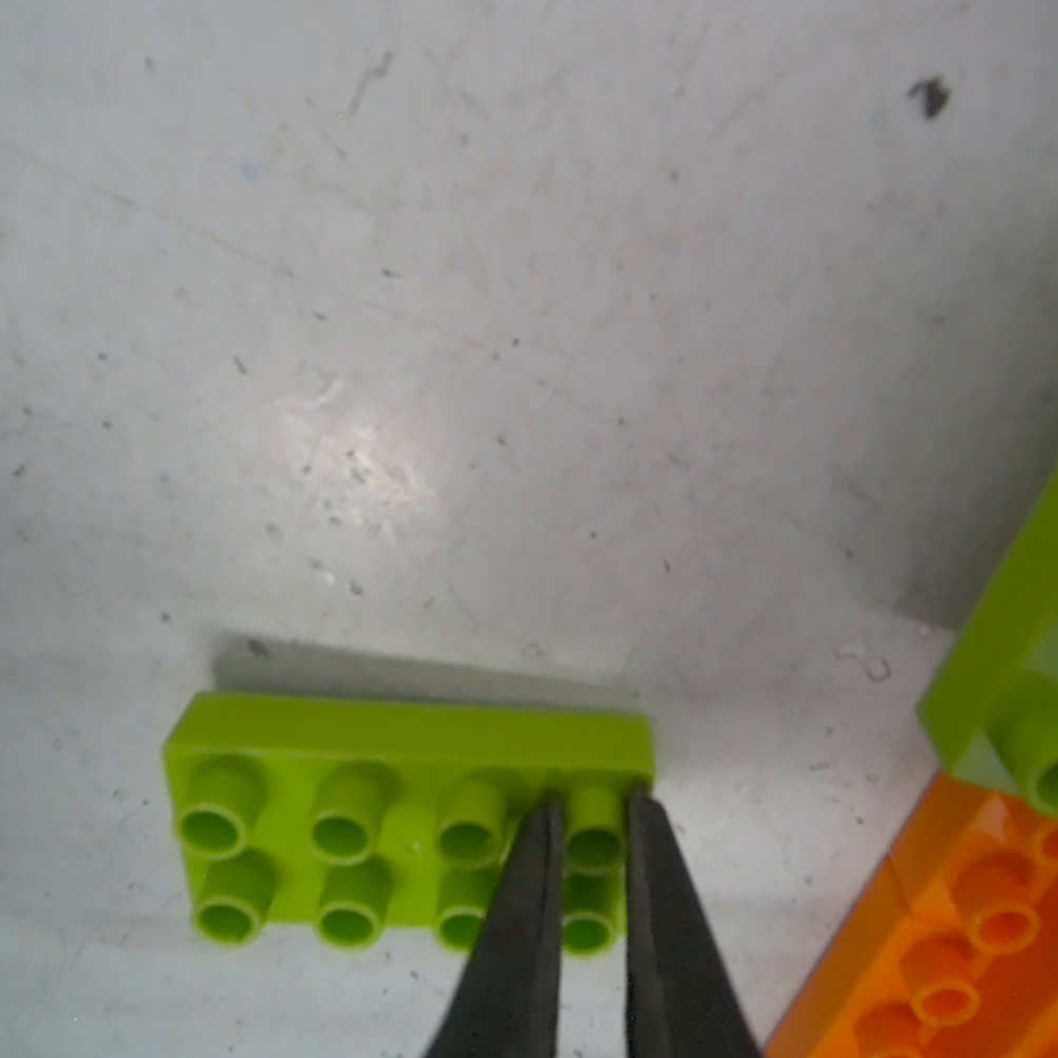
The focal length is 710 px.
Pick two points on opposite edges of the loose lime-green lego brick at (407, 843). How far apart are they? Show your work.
Real size ~ 3.2 cm
Opposite edges: (405, 926), (411, 703)
Apparent size = sqrt((411 - 405)**2 + (926 - 703)**2) = 223 px
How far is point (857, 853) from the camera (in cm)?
11.0
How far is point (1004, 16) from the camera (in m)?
0.069
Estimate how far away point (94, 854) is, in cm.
11.3
